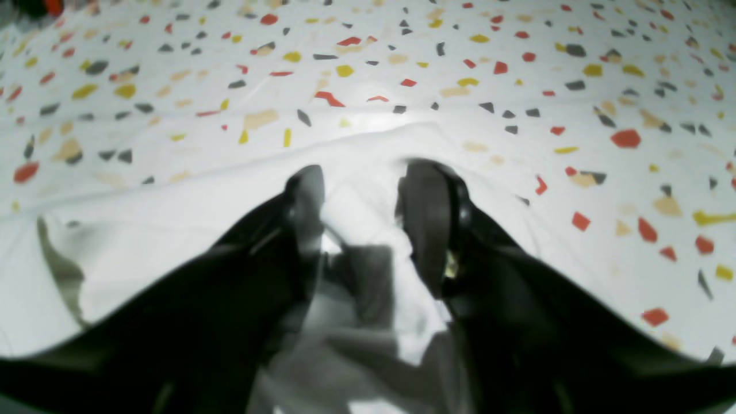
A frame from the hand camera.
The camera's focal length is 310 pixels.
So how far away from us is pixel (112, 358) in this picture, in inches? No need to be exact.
about 2 in
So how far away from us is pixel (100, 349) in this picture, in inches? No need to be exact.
about 2 in
